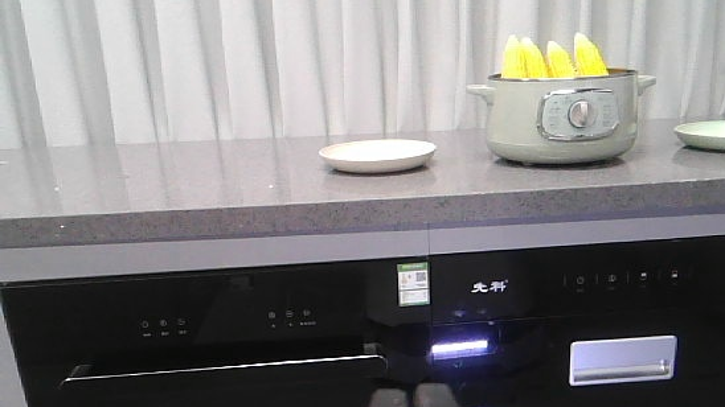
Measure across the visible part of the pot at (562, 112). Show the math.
Real size ≈ 12.5 cm
Edge pixels: (561, 78), (565, 162)
Size in the image = √((565 − 561)² + (162 − 78)²) = 84 px
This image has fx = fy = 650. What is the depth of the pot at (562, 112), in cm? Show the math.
Depth = focal length × real size ÷ size in the image = 650 × 12.5 ÷ 84 = 96.7 cm
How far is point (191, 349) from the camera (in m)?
0.952
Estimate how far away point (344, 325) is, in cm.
96.4
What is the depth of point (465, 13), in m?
1.408
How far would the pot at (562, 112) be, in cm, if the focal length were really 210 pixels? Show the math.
Depth = focal length × real size ÷ size in the image = 210 × 12.5 ÷ 84 = 31.2 cm
